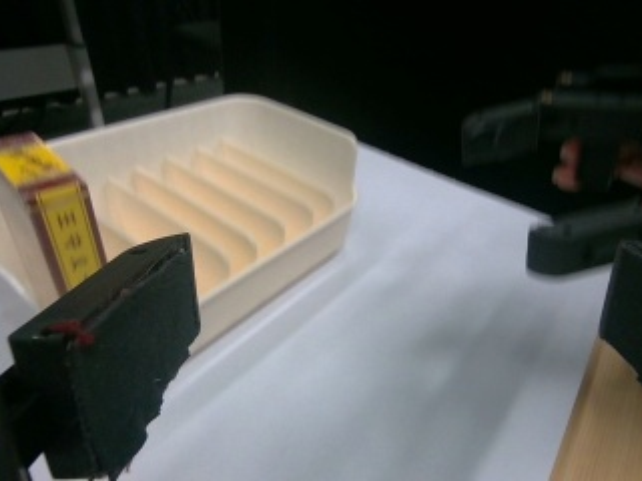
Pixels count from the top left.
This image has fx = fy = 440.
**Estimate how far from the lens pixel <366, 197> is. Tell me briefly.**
Pixel <366, 197> has a depth from the camera of 17.6in.

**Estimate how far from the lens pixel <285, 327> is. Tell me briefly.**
Pixel <285, 327> has a depth from the camera of 11.8in.

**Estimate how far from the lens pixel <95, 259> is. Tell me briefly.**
Pixel <95, 259> has a depth from the camera of 8.4in.

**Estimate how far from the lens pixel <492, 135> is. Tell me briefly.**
Pixel <492, 135> has a depth from the camera of 8.6in.

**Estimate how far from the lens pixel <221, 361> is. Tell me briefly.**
Pixel <221, 361> has a depth from the camera of 10.8in.

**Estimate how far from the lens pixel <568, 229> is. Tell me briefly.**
Pixel <568, 229> has a depth from the camera of 5.8in.

